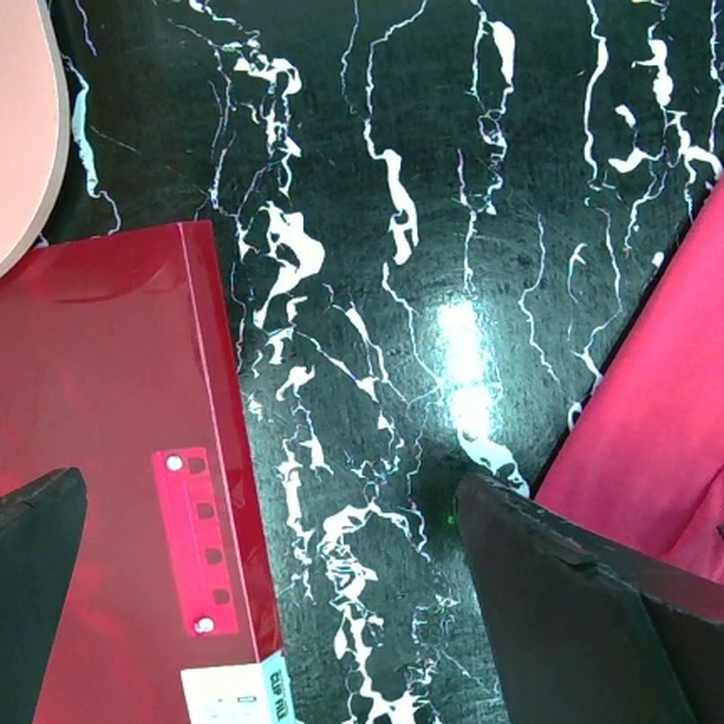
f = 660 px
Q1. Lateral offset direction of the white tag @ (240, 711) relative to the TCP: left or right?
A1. left

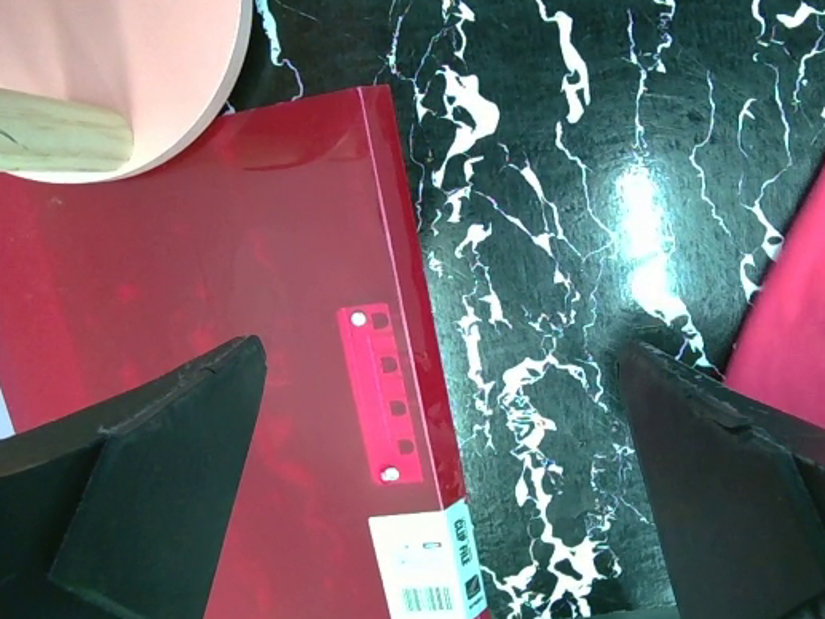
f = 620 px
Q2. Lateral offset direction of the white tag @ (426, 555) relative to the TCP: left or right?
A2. left

